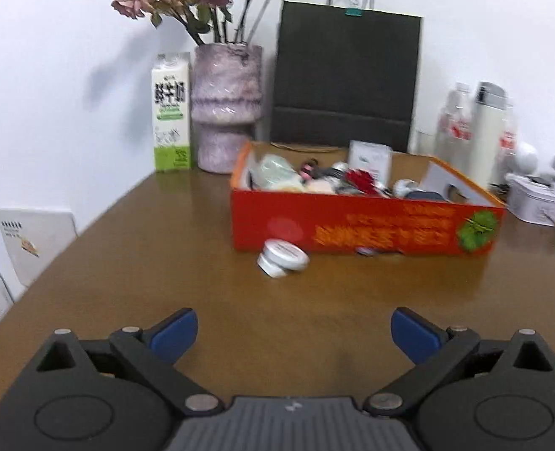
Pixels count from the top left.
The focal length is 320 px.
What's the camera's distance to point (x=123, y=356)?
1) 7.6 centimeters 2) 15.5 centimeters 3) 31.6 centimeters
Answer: 1
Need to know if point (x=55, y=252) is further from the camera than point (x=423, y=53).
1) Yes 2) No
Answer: 1
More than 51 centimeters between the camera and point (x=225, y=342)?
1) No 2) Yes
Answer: 1
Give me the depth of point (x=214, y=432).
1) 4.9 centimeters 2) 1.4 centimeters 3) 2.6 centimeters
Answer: 1
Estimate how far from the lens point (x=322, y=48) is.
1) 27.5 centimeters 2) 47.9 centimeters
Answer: 2
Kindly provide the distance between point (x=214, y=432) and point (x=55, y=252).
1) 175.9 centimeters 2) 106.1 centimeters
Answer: 2
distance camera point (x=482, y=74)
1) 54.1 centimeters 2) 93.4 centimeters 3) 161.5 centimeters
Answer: 1
